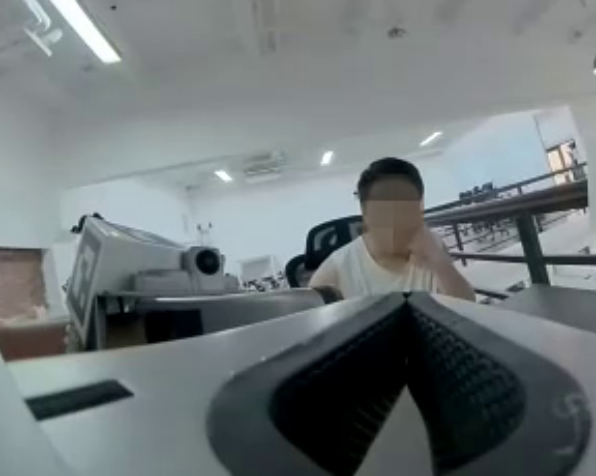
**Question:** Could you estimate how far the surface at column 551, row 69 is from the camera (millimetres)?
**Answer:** Somewhere near 3069 mm.

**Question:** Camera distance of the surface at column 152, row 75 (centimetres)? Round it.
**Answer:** 369 cm.

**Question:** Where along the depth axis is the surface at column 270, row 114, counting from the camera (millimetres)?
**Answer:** 3672 mm or so.

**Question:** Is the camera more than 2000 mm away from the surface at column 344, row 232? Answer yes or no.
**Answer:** No.

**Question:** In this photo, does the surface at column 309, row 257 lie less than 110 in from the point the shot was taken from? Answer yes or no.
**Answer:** Yes.

